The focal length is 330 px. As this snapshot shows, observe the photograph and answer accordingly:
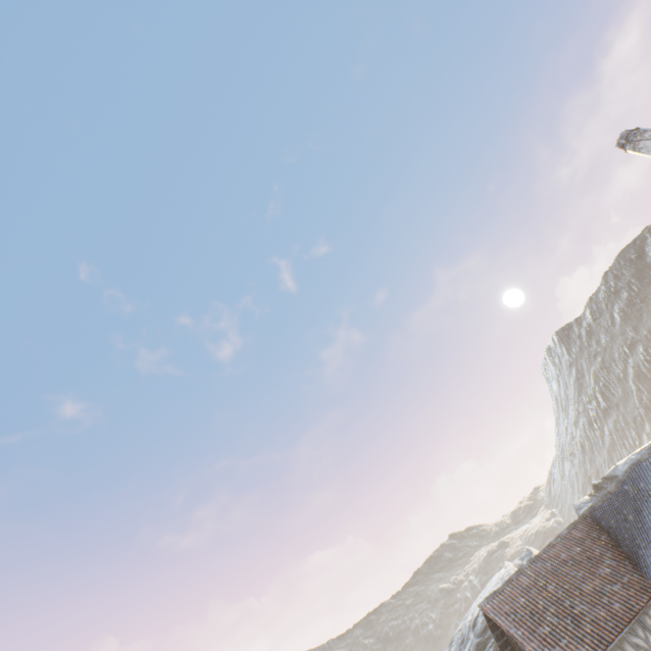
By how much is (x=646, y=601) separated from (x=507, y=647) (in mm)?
6370

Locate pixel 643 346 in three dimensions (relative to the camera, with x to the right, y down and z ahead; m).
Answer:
(77.26, 5.13, 79.50)

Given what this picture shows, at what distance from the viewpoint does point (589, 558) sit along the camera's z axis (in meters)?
15.1

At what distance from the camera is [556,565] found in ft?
50.6

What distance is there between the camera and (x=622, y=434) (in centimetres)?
7974

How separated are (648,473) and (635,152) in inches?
495

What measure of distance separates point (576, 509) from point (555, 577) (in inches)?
826

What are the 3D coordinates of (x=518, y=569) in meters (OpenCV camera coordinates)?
(9.45, 11.97, 15.99)

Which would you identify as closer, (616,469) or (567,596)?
(567,596)

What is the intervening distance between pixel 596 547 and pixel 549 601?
3.77 meters

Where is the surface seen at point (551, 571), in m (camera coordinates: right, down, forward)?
(10.54, 11.51, 15.25)

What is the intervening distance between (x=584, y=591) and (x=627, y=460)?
21443 mm

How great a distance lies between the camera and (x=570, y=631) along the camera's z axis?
12643mm

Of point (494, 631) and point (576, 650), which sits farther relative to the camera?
point (494, 631)

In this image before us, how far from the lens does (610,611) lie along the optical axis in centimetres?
1272

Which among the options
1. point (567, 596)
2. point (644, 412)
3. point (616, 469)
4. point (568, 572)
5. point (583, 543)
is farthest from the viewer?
point (644, 412)

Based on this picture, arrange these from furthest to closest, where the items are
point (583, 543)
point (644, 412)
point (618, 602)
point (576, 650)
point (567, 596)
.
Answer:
point (644, 412) → point (583, 543) → point (567, 596) → point (618, 602) → point (576, 650)

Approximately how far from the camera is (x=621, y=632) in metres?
12.0

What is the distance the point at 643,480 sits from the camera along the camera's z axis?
13.7m

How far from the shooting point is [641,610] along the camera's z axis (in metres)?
12.5

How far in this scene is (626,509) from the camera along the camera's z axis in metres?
14.7

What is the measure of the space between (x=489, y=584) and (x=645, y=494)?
26.2 meters

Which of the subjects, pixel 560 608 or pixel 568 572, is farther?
pixel 568 572
